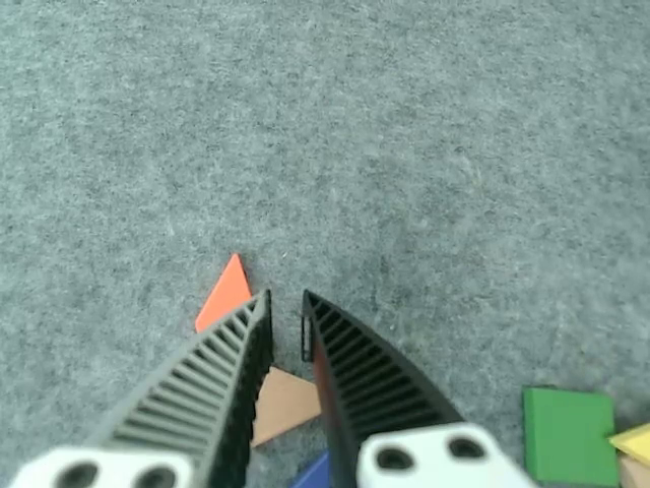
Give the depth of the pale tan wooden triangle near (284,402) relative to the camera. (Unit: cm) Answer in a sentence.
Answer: The pale tan wooden triangle near (284,402) has a depth from the camera of 17.6 cm.
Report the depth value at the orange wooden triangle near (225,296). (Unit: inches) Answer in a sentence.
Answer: The orange wooden triangle near (225,296) has a depth from the camera of 7.4 in.
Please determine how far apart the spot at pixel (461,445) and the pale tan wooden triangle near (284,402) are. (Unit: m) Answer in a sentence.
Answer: The spot at pixel (461,445) and the pale tan wooden triangle near (284,402) sit about 0.109 m from each other.
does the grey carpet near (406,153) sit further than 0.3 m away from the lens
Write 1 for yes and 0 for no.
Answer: 0
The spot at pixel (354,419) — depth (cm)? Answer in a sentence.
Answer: The spot at pixel (354,419) is at a depth of 8.6 cm.
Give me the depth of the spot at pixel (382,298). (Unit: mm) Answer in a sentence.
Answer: In this image, the depth of the spot at pixel (382,298) is roughly 207 mm.
